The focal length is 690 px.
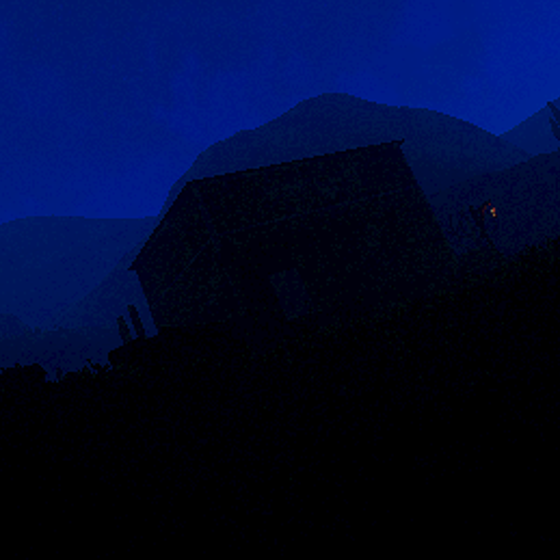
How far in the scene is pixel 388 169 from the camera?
28.9 metres

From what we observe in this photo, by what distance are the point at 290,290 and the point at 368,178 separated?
322 inches

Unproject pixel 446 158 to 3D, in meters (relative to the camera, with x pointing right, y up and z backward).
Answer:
(14.37, 10.52, -59.47)

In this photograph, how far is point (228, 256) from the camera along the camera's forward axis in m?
23.6

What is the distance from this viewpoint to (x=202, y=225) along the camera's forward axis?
80.9 ft

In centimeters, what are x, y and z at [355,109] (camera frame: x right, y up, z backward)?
(861, 1942, -7711)

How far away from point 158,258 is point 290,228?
6270 millimetres

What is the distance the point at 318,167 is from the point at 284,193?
83.1 inches

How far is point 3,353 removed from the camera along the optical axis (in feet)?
168

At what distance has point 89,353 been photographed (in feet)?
175

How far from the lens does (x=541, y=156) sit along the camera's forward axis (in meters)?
46.2

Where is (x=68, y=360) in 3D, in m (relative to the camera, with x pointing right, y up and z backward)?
(-15.64, -5.78, -51.67)

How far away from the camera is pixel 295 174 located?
26725mm

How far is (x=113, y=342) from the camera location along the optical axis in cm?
5589

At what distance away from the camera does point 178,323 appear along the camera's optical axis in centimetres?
2857
